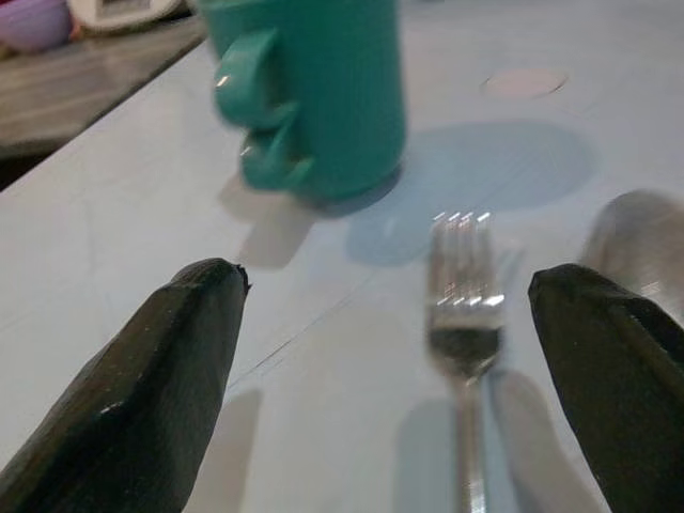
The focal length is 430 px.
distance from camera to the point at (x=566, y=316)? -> Maybe 8.5 cm.
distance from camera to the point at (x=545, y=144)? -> Maybe 20.3 cm.
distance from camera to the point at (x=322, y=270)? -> Maybe 16.8 cm.
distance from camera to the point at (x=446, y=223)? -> Maybe 17.3 cm.
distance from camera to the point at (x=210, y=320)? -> Maybe 7.9 cm.
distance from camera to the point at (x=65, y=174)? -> Maybe 30.7 cm.
